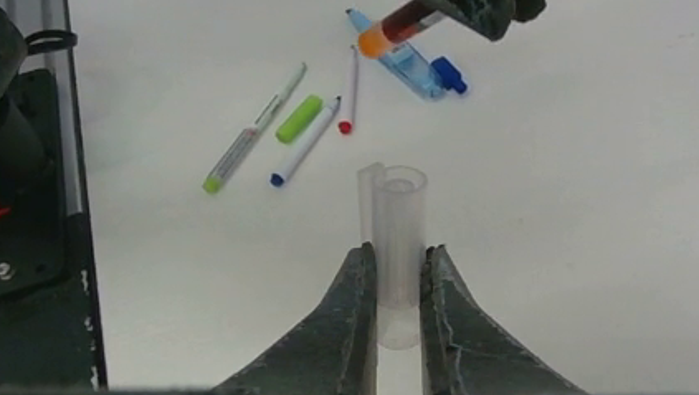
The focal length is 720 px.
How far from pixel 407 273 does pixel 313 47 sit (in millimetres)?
450

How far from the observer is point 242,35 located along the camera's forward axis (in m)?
0.586

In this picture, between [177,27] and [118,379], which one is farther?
[177,27]

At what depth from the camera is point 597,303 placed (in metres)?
0.414

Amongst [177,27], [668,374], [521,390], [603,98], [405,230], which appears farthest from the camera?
[177,27]

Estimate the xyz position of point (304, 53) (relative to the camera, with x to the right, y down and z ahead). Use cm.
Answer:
(-3.4, -11.4, 56.6)

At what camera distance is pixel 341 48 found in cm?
56.5

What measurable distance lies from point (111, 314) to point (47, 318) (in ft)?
0.129

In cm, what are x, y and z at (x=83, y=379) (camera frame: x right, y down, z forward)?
(-15.2, 10.5, 42.9)

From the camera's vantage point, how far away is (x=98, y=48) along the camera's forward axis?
1.963ft

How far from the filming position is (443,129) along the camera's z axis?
0.505 meters

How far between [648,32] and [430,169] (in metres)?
0.214

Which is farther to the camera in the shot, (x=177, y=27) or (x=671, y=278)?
(x=177, y=27)

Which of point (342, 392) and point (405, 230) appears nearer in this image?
point (342, 392)

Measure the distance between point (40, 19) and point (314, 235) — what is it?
0.342 metres

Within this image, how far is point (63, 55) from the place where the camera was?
0.593m

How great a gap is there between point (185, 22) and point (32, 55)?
120mm

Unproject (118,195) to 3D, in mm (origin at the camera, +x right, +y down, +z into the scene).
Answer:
(-158, -2, 507)

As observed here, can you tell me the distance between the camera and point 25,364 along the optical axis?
43.7 centimetres

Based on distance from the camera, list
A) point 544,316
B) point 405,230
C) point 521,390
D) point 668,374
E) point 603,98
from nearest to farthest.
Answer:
point 521,390 < point 405,230 < point 668,374 < point 544,316 < point 603,98

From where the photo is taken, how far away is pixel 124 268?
472 mm

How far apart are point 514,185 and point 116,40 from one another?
0.350 meters

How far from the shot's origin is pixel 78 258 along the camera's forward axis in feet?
1.571
